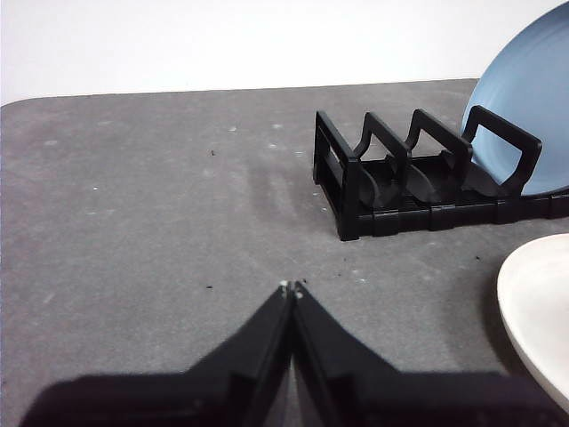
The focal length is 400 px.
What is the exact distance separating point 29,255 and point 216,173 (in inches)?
7.79

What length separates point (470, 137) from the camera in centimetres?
43.4

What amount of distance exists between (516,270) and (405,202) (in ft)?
0.386

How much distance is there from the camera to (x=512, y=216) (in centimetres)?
37.2

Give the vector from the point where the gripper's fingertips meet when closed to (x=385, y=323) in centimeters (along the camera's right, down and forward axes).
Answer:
(6.4, 4.7, 14.1)

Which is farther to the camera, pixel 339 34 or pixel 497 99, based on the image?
pixel 339 34

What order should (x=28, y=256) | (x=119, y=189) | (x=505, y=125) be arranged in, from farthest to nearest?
(x=119, y=189)
(x=505, y=125)
(x=28, y=256)

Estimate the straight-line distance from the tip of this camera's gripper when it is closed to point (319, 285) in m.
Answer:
0.175

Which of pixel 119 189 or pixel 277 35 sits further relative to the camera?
pixel 277 35

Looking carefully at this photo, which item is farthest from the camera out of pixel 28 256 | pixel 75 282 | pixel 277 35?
pixel 277 35

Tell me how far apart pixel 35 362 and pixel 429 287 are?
0.877 ft

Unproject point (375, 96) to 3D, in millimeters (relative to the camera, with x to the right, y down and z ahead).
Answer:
(147, -205, 704)

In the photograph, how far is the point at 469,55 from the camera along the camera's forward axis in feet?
2.567

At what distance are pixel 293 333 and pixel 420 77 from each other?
784mm

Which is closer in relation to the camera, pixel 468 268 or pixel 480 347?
pixel 480 347

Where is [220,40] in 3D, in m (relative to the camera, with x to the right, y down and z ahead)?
(-0.121, -0.299, 0.699)

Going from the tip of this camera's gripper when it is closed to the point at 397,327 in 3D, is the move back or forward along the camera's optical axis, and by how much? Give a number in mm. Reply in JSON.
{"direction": "forward", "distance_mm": 138}

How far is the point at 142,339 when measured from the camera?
26.1 centimetres

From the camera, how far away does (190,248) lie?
340 millimetres

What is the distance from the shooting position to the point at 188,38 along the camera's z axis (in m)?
0.689

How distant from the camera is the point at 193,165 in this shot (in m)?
0.476

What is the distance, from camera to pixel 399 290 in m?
0.300

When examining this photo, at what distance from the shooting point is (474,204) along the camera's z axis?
1.193ft

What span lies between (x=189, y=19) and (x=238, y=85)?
0.438ft

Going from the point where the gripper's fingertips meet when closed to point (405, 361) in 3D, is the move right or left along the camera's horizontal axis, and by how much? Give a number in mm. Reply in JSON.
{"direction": "right", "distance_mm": 70}

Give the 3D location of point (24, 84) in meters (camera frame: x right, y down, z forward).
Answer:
(-0.450, -0.219, 0.682)

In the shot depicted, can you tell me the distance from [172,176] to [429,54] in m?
0.571
